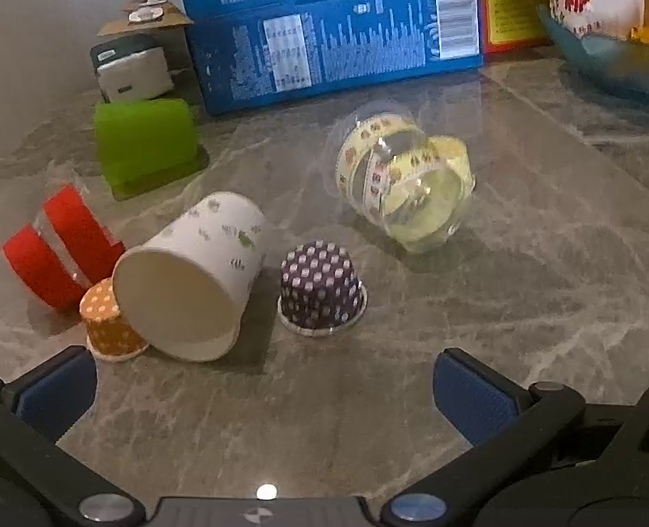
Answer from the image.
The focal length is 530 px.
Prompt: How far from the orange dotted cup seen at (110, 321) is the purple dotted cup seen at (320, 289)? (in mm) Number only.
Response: 117

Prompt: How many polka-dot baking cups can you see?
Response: I can see two polka-dot baking cups.

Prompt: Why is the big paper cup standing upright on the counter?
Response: The big paper cup isn't upright; it's lying on its side.

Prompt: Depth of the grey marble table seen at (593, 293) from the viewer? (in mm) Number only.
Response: 276

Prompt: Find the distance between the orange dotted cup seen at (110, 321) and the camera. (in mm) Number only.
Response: 275

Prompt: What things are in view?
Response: Paper cup, dotted baking cups, green container, red rolls, clear and yellow-green item, blue box, bowl

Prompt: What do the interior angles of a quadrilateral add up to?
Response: They add up to 360 degrees.

